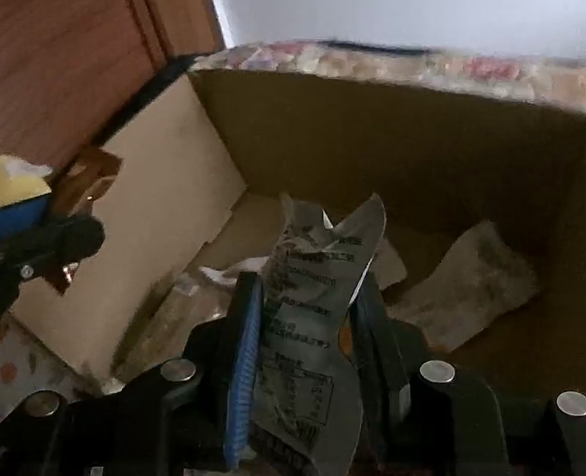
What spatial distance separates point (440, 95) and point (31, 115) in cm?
82.5

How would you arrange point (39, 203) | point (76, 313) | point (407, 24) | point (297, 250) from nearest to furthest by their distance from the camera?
1. point (297, 250)
2. point (39, 203)
3. point (76, 313)
4. point (407, 24)

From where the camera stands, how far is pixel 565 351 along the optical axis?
18.7 cm

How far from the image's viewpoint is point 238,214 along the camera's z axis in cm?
40.2

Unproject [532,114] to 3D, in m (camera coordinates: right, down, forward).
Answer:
(0.146, -0.071, 0.240)

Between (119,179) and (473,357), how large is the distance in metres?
0.268

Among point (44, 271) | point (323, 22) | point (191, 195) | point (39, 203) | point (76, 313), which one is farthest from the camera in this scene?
point (323, 22)

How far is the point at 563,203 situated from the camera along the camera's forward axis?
268mm

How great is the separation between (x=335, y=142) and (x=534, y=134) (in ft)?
0.476

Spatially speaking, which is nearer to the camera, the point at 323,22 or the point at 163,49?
the point at 163,49

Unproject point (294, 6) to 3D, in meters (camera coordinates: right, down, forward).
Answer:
(0.003, -1.043, 1.859)

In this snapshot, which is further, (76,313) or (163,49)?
(163,49)

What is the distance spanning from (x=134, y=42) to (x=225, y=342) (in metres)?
1.083

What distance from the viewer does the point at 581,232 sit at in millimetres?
210

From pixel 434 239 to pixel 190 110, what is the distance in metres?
0.220

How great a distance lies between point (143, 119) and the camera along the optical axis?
315mm

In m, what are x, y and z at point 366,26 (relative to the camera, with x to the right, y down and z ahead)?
(0.322, -0.914, 1.803)

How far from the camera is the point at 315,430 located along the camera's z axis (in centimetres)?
10.6

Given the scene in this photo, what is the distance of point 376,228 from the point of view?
0.361 ft

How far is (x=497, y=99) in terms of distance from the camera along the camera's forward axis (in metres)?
0.246

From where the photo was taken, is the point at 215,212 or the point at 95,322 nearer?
the point at 95,322

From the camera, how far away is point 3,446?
0.059 meters

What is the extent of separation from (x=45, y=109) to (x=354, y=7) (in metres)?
1.428
